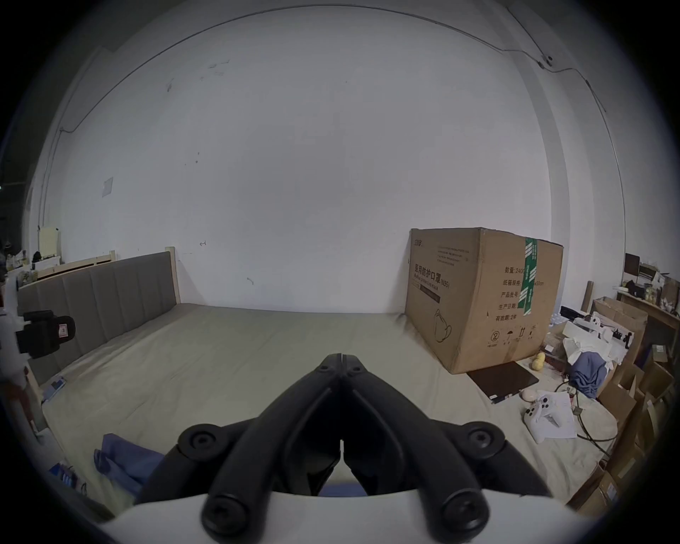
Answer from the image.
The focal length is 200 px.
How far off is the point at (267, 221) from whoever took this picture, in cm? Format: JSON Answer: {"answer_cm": 105.9}
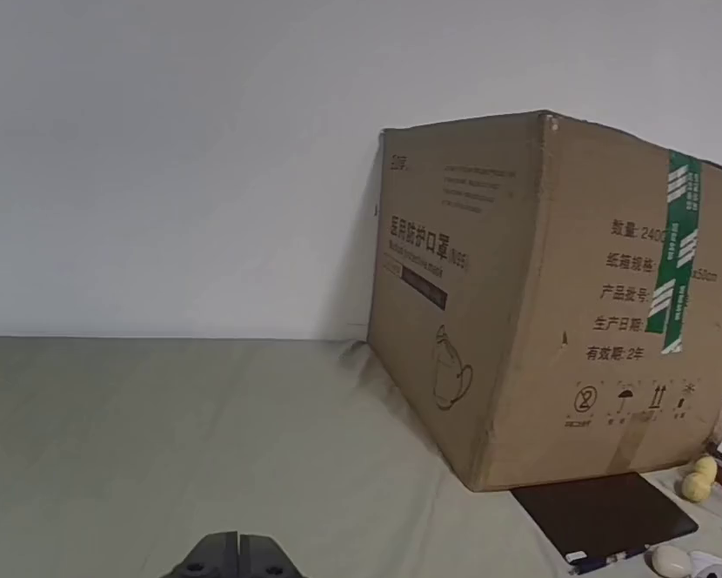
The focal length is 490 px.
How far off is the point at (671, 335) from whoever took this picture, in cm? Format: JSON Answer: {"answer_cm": 66.9}
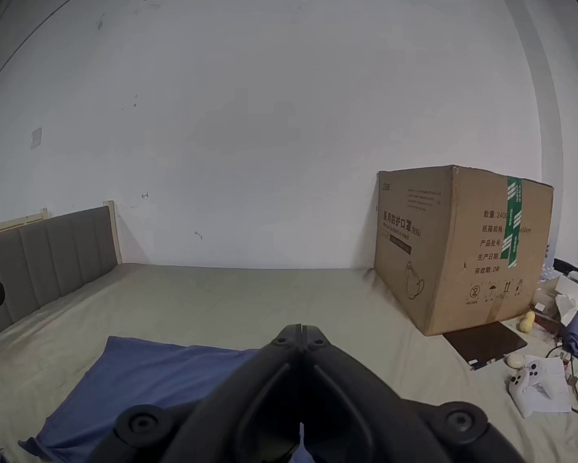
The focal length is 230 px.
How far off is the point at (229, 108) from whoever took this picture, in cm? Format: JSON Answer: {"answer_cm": 102.0}
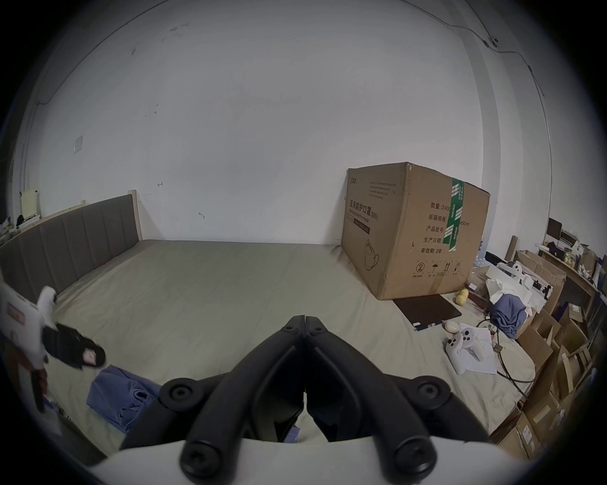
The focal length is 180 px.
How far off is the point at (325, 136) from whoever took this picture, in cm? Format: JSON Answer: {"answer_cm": 94.9}
